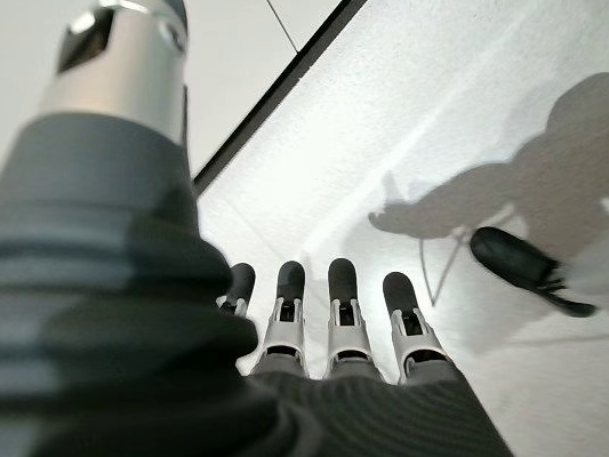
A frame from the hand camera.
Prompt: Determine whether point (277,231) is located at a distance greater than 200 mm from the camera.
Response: yes

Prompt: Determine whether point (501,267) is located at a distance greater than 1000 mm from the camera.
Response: no

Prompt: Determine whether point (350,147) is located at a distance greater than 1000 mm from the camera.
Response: no

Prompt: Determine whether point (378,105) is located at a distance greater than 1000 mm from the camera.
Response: no

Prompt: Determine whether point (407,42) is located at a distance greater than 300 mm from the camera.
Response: yes

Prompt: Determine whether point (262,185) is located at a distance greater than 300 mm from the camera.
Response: yes

